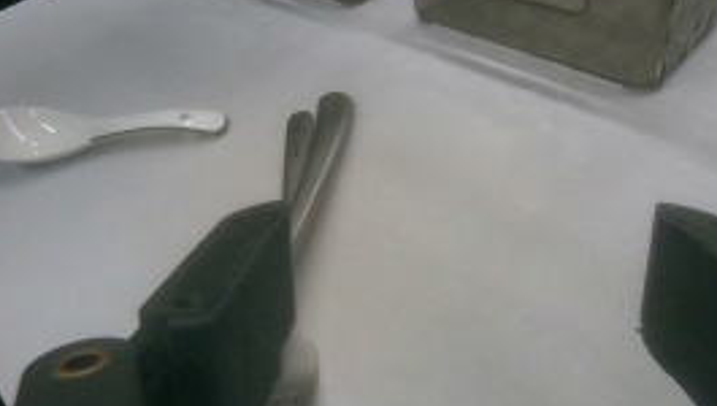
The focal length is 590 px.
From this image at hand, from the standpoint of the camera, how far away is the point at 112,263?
263 millimetres

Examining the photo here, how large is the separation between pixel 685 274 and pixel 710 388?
1.6 centimetres

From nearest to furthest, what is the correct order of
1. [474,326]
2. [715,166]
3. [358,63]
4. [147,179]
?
1. [474,326]
2. [715,166]
3. [147,179]
4. [358,63]

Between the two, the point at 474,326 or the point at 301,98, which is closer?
the point at 474,326

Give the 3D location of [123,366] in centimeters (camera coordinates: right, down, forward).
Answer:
(-2.6, 1.8, 6.8)

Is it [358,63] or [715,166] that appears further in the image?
[358,63]

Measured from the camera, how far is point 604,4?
241 millimetres

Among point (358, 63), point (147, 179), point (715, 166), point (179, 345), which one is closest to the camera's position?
point (179, 345)

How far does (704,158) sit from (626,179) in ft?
0.110

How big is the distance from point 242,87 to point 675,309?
286 millimetres

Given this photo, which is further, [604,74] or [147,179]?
[147,179]

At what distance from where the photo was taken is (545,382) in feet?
0.588

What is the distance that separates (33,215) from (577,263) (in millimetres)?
252

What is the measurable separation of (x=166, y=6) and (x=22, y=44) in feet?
0.341

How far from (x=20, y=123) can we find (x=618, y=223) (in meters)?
0.306

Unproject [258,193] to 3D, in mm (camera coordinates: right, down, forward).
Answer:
(-45, -4, 272)

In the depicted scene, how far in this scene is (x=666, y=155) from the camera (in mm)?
229

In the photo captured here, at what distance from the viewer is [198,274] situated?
7.9 centimetres

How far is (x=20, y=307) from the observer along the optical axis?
0.257 m

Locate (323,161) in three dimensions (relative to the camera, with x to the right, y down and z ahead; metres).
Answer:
(-0.015, -0.019, 0.271)

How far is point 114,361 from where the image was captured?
69mm

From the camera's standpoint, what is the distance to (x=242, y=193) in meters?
0.275

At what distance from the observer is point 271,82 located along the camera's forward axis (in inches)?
13.14
